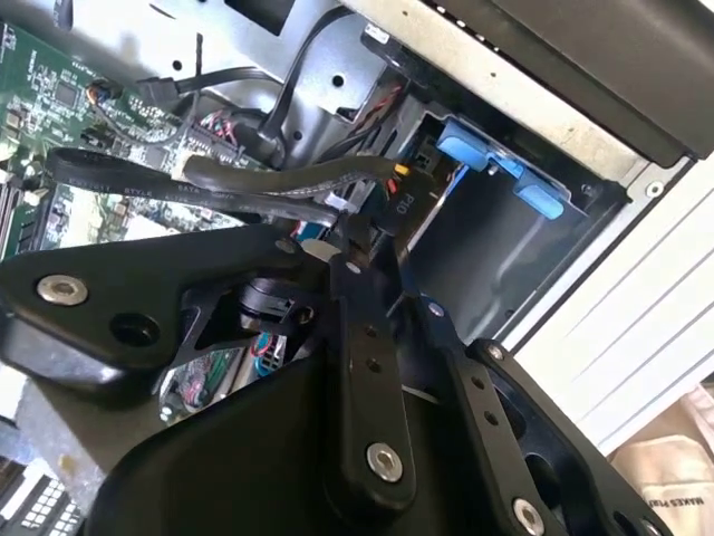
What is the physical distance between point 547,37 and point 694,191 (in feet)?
0.87

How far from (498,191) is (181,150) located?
0.19 metres

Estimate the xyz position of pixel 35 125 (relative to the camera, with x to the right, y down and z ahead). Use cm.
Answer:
(-19.7, -8.7, 26.9)

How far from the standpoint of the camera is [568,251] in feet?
0.50

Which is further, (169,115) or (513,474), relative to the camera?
(169,115)

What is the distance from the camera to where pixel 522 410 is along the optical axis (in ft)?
0.33

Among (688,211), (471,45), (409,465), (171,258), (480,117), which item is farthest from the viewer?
(688,211)

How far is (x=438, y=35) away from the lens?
11.4 cm

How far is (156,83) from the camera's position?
9.04 inches

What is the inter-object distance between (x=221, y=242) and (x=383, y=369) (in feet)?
0.15

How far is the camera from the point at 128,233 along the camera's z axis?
29.4 centimetres

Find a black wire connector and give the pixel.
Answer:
[391,201]

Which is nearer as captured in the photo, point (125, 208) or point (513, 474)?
point (513, 474)

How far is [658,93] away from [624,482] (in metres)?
0.10

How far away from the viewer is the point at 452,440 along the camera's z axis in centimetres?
8.0

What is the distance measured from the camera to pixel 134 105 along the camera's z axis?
265 mm

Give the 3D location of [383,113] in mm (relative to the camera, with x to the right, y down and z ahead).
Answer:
(12, -67, 191)

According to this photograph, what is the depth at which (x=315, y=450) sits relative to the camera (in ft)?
0.23
